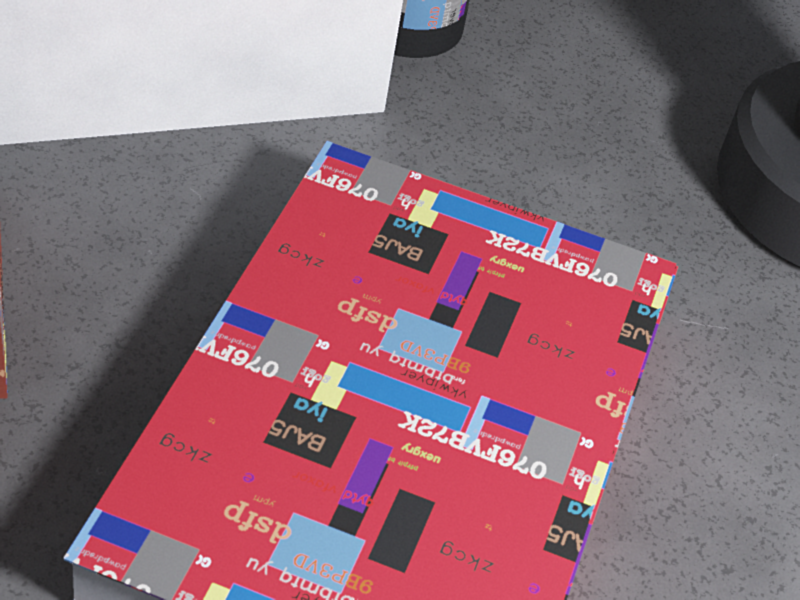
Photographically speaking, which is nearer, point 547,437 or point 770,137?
point 547,437

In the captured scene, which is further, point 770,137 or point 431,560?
point 770,137

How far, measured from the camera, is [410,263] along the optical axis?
1.667ft

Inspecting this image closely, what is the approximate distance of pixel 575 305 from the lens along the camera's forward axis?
50.5 centimetres

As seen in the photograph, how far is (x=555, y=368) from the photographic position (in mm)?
485

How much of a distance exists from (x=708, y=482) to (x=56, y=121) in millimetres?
271

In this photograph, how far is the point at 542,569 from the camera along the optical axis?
0.433m

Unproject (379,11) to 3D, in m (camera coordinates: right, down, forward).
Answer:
(-0.008, -0.109, 0.564)

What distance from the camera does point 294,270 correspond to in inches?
19.63

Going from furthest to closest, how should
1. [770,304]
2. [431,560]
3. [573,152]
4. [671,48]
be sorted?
[671,48] → [573,152] → [770,304] → [431,560]

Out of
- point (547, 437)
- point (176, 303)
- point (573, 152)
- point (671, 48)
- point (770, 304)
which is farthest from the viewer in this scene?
point (671, 48)

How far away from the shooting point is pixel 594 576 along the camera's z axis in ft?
1.536

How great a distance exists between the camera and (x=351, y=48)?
574 millimetres

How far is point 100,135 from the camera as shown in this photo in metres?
0.572

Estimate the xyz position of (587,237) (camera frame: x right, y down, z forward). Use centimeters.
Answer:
(6.6, -2.2, 52.8)

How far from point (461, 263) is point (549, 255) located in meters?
0.032

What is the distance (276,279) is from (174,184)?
0.086 metres

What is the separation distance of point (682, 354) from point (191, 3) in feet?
0.709

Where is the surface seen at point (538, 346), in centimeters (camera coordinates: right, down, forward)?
(4.5, 1.5, 49.1)

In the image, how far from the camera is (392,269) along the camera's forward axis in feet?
1.657

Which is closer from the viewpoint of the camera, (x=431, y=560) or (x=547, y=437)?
(x=431, y=560)

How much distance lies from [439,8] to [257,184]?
0.113m

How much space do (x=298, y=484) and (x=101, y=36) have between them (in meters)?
0.193
